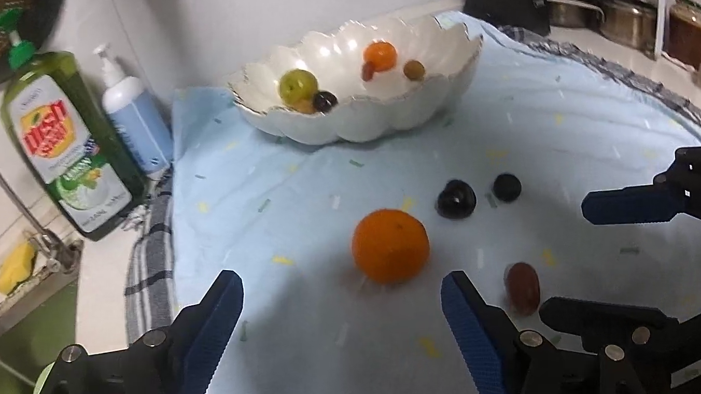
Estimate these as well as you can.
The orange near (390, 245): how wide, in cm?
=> 4.5 centimeters
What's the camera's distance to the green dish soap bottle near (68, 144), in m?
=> 0.236 meters
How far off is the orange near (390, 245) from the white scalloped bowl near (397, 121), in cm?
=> 12.8 centimeters
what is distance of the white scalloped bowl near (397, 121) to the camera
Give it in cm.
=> 26.0 centimeters
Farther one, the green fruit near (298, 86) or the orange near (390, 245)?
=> the green fruit
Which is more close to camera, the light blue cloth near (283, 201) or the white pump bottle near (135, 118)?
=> the light blue cloth
